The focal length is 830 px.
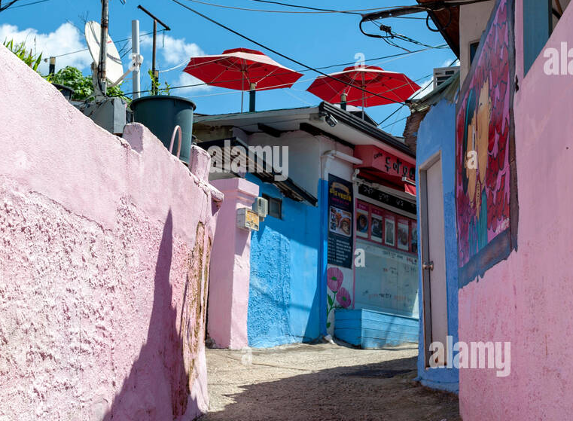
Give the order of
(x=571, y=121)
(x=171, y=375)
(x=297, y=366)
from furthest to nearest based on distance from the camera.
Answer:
(x=297, y=366) → (x=171, y=375) → (x=571, y=121)

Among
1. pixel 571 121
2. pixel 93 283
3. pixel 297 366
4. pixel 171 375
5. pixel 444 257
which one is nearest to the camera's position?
pixel 571 121

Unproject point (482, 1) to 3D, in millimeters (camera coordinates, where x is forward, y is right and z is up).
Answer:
(8434, 1977, 2119)

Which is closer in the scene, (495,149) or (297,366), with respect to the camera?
(495,149)

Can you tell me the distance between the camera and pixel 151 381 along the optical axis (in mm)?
6135

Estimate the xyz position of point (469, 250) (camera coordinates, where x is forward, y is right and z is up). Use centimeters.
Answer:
(707, 154, -34)

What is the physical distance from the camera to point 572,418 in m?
3.69

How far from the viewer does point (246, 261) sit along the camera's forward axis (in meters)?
13.2

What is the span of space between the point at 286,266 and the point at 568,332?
36.0ft

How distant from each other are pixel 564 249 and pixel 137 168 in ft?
10.3

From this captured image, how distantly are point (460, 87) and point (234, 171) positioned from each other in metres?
5.84

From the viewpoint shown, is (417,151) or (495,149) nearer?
(495,149)

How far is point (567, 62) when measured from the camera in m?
3.75

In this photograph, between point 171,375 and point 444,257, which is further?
point 444,257

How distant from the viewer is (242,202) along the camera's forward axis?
13.0m

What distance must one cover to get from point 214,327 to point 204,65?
616 cm

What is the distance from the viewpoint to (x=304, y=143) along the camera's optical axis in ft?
53.5

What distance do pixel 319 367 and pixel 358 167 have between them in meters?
6.91

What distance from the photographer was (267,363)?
1144 cm

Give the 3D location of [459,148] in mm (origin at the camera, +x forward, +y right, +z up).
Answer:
(7601, 1573, 563)

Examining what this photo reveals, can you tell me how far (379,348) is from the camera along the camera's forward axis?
15820 mm

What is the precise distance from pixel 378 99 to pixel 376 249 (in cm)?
349

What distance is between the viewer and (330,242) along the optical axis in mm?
16511
